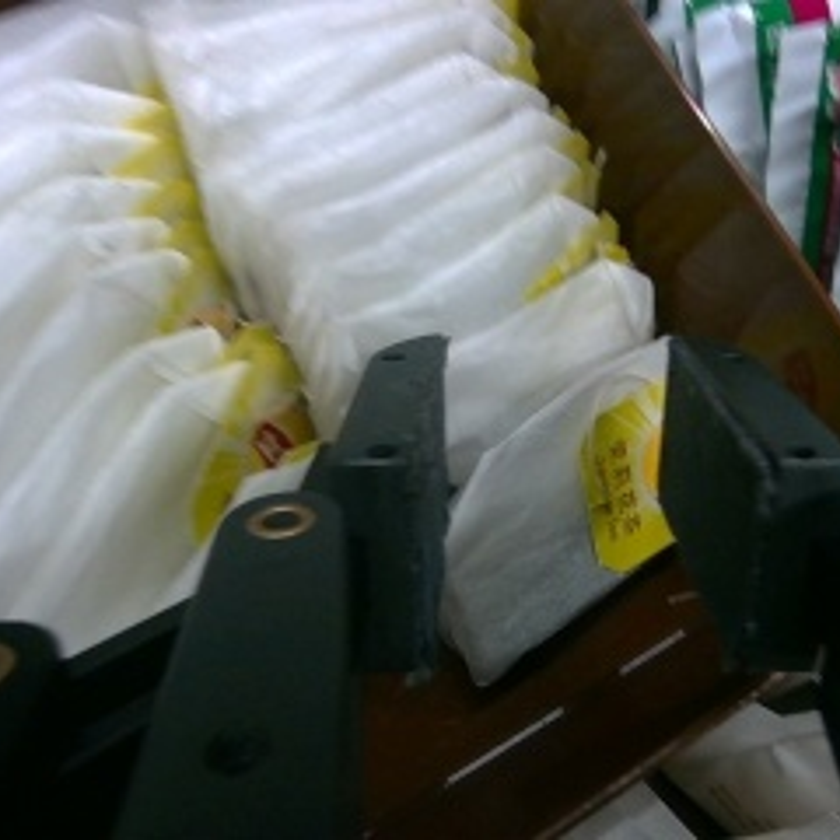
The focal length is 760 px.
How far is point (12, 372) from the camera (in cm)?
9.1
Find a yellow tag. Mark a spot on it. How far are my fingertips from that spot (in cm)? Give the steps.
Where the fingertips would meet: pixel (573, 463), depth ≈ 11.2 cm
Yellow tag: pixel (624, 484), depth ≈ 11.5 cm
Forward = object depth - fingertip depth = 11.5 - 11.2 = 0.3 cm
Right of the fingertips ≈ 0.8 cm
Down from the fingertips ≈ 0.3 cm
Total distance = sqrt(forward^2 + right^2 + down^2) = sqrt(0.3^2 + 0.8^2 + 0.3^2) = 0.9 cm
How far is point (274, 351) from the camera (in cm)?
10.9
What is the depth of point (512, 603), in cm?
10.9
